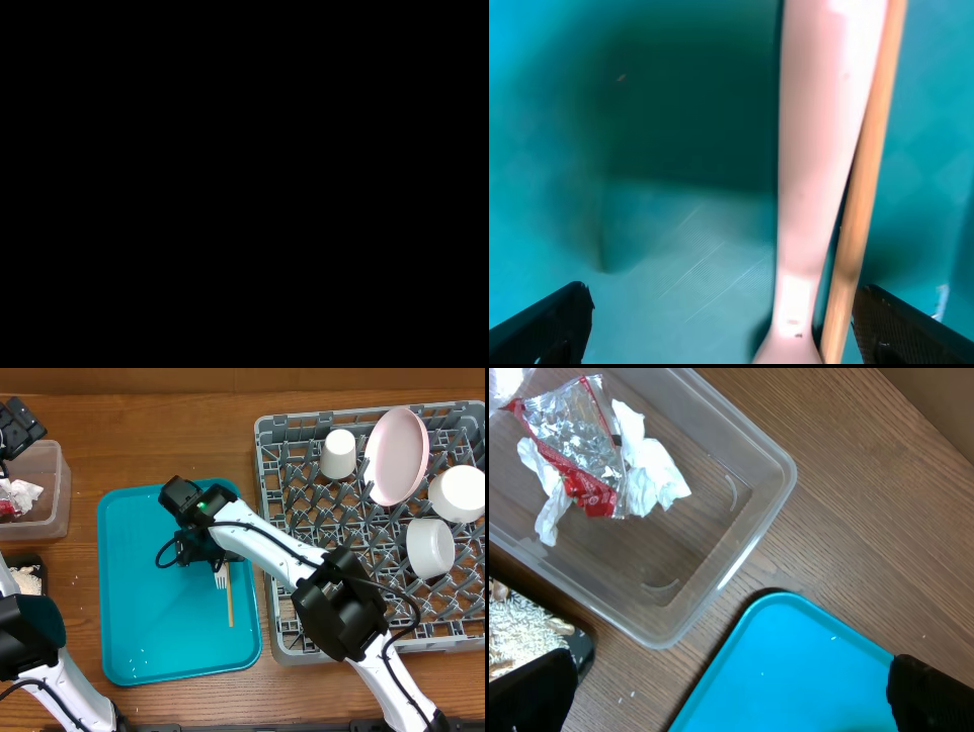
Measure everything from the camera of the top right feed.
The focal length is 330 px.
(1) Is the flat teal plastic tray at (674, 111) beyond where the jaws end up after a 2 in advance along their pointing direction?
Solution: No
(2) Break down the path from the hand to the white fork at (821, 152) into its three gripper-frame parts. Use inches. Number only. Count right and up and forward as positive.
Solution: [+1.0, +1.7, +0.2]
(3) Quick one: lateral offset from the jaws to the flat teal plastic tray at (674, 111) (inches)? Number only. Count right as positive.
Solution: -0.5
